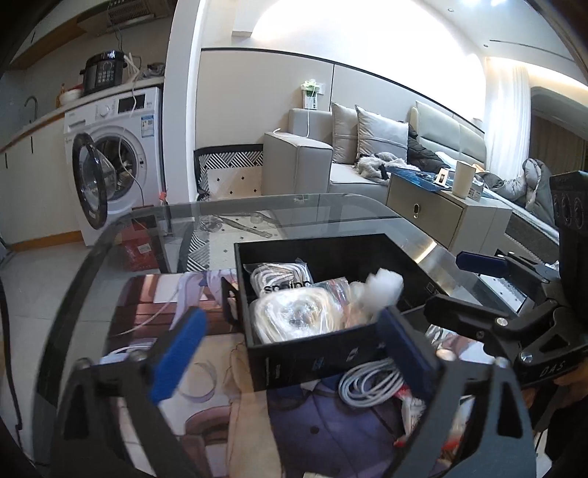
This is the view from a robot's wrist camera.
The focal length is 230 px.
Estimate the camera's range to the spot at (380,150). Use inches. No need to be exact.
The depth is 53 in.

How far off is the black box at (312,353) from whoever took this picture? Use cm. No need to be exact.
The black box at (312,353) sits about 14 cm away.

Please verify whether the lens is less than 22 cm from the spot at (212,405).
Yes.

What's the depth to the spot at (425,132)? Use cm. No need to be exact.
Somewhere near 175 cm.

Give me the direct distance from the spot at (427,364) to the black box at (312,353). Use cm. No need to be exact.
Estimated: 9 cm.

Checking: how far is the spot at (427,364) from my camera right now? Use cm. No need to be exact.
About 6 cm from the camera.

